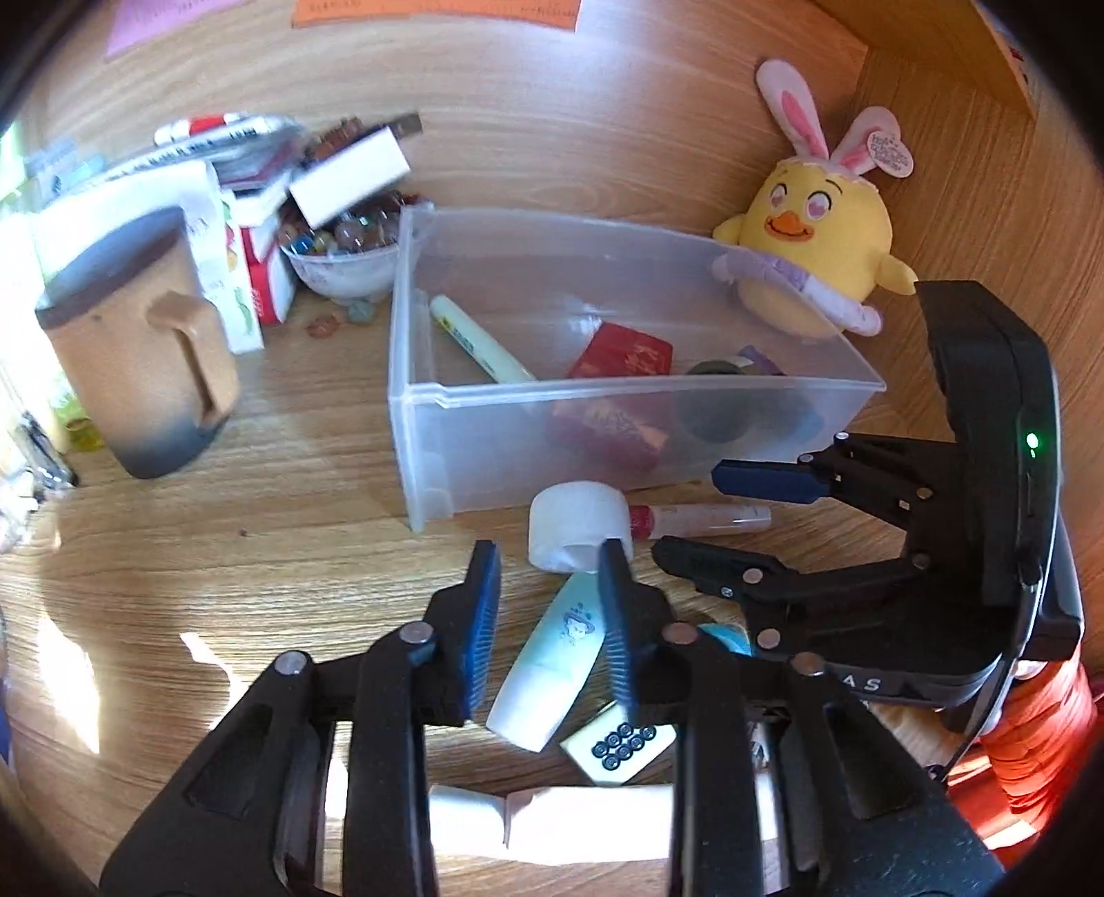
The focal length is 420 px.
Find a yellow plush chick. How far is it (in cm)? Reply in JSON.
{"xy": [818, 216], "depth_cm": 26.2}
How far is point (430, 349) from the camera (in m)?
0.238
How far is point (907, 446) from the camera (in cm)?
14.6
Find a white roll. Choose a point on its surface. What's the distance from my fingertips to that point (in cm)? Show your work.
Where the fingertips would meet: pixel (551, 556), depth ≈ 13.1 cm
White roll: pixel (573, 518), depth ≈ 14.8 cm
Ahead = object depth - fingertip depth = 14.8 - 13.1 = 1.7 cm
Right of the fingertips ≈ 0.8 cm
Down from the fingertips ≈ -0.9 cm
Distance = √(ahead² + right² + down²) = √(1.7² + 0.8² + (-0.9)²) = 2.1 cm
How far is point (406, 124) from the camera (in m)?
0.217
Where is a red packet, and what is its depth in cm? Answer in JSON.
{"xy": [626, 434], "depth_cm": 16.1}
